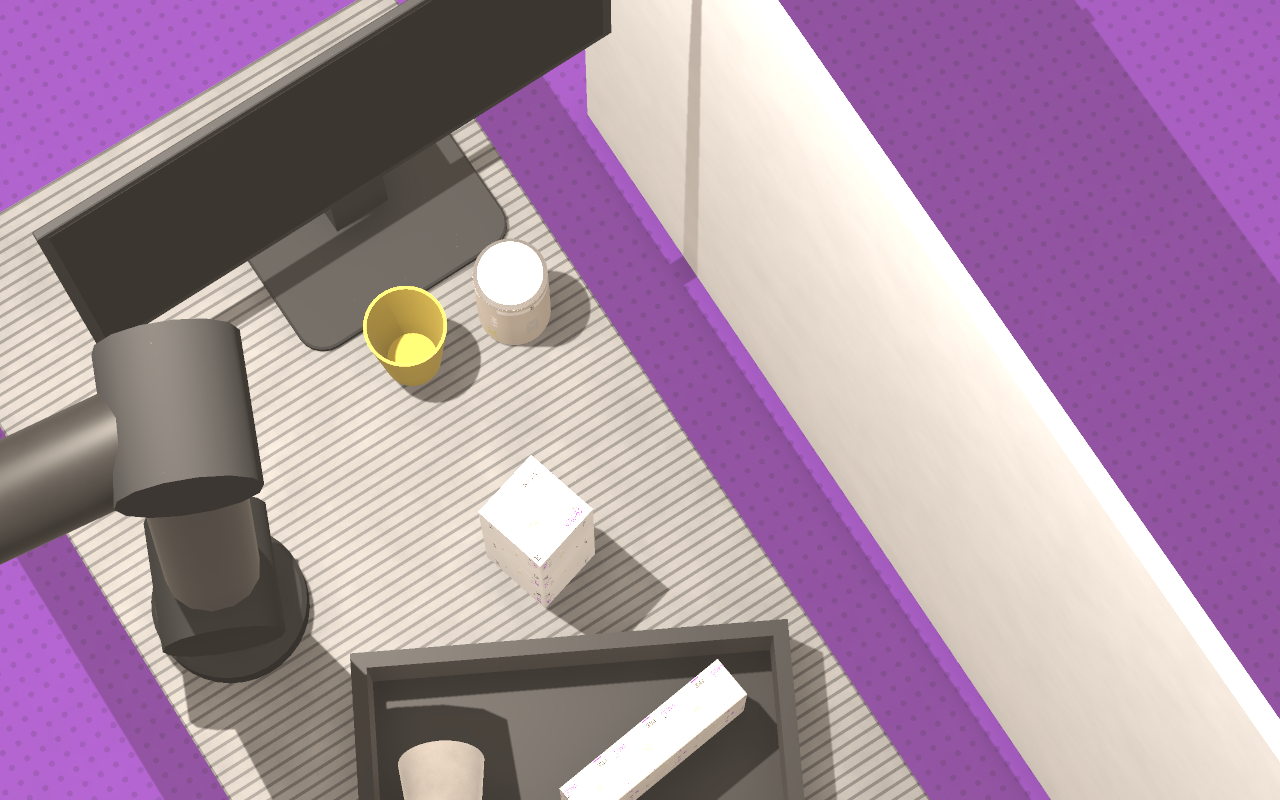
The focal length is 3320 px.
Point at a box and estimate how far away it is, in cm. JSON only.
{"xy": [538, 531], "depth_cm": 277.9}
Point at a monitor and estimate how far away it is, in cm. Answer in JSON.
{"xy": [323, 174], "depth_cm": 283.9}
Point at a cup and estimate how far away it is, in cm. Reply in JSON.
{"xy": [406, 333], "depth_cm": 300.9}
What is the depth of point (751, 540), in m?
2.97
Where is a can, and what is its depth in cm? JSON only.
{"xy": [512, 291], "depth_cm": 289.8}
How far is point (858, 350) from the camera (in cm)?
324.5
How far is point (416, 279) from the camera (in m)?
3.02
